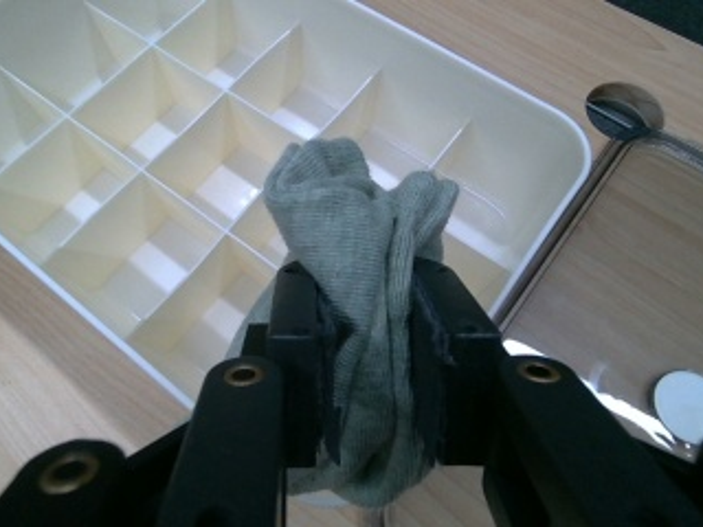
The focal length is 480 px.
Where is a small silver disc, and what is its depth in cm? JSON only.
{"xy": [690, 402], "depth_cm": 23.5}
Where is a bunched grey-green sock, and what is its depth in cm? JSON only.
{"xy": [361, 236], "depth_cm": 8.6}
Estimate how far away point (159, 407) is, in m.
0.243
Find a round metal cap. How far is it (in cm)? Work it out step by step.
Position in the image: (625, 106)
Edges: (587, 110), (662, 110)
Span in pixels = 662 - 587 = 75 px
True span ≈ 4.8 cm
Distance = focal length · true span / span in pixels = 480 · 4.8 / 75 = 30.7 cm
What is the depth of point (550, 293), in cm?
26.2
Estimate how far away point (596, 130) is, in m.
0.304
